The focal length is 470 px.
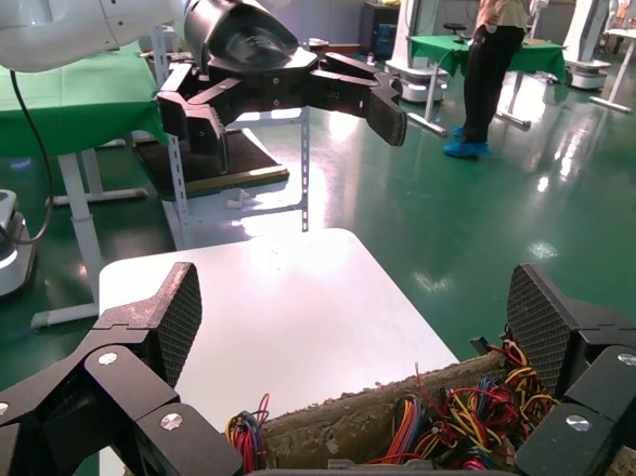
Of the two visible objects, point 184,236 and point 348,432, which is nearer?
point 348,432

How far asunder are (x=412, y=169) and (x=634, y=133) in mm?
2138

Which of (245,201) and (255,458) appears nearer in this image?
(255,458)

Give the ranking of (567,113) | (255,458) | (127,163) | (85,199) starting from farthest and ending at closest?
(567,113) > (127,163) > (85,199) > (255,458)

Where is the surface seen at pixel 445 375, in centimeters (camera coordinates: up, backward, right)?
(-12.6, -42.5, 11.6)

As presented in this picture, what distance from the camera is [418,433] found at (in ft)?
1.292

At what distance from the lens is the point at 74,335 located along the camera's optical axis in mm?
1611

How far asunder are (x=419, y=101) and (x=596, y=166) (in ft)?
6.118

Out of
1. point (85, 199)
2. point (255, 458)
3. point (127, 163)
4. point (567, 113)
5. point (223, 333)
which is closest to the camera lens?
point (255, 458)

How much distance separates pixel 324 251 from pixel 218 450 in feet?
3.226

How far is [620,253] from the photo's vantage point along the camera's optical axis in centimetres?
229.1

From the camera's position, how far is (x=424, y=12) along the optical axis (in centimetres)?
442.4

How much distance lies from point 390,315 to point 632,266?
188.4cm

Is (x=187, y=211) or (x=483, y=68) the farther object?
(x=483, y=68)

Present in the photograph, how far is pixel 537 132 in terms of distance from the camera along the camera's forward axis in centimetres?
377.0

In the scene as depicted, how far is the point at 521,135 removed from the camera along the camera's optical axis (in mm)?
3697

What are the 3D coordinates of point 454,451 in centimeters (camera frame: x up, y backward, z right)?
(-18.6, -40.3, 11.8)

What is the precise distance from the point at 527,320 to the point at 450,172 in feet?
10.084

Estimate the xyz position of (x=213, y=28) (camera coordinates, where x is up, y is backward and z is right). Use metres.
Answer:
(0.153, -0.348, -0.076)

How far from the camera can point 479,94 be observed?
3211mm

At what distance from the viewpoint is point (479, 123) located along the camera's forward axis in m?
3.308

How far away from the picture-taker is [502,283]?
80.79 inches

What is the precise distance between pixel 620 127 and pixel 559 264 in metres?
2.513
